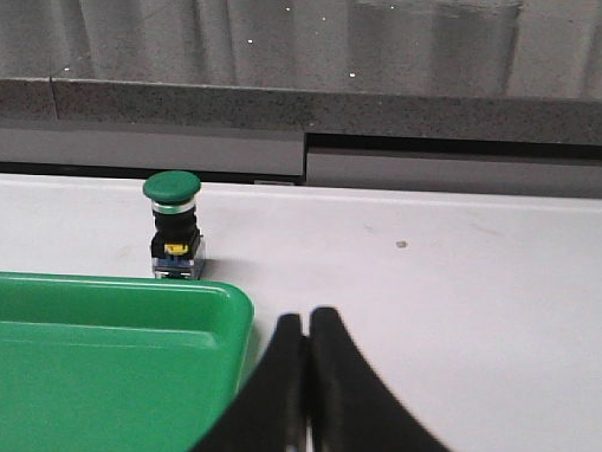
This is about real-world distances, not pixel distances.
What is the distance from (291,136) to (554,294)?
0.258 m

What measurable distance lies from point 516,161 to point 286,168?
0.213m

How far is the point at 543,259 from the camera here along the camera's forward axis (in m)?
0.457

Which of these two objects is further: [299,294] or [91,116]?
[91,116]

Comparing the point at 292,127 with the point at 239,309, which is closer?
the point at 239,309

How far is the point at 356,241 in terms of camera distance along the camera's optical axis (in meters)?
0.474

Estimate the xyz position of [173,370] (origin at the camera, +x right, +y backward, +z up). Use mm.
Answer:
(-75, -349, -85)

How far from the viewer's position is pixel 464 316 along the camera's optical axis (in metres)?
0.398

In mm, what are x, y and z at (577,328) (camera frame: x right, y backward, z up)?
(183, -391, -67)

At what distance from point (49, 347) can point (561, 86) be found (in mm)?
456

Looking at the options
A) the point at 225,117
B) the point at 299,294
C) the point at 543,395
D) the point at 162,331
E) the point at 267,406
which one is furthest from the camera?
the point at 225,117

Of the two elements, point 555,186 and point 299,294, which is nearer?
point 299,294

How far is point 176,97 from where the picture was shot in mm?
508

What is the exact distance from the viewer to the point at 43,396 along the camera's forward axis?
330 millimetres

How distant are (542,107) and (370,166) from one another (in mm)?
156

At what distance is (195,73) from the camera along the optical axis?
20.85 inches

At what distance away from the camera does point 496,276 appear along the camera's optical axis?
0.438 m

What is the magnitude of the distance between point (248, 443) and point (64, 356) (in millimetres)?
320

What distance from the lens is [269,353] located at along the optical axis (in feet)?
0.313

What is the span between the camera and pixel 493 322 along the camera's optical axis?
0.394 metres

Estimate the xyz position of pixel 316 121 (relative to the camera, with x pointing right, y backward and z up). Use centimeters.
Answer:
(1.4, -51.0, 9.2)

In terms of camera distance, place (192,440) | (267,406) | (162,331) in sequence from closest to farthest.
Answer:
(267,406), (192,440), (162,331)

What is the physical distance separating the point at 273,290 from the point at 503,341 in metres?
0.156
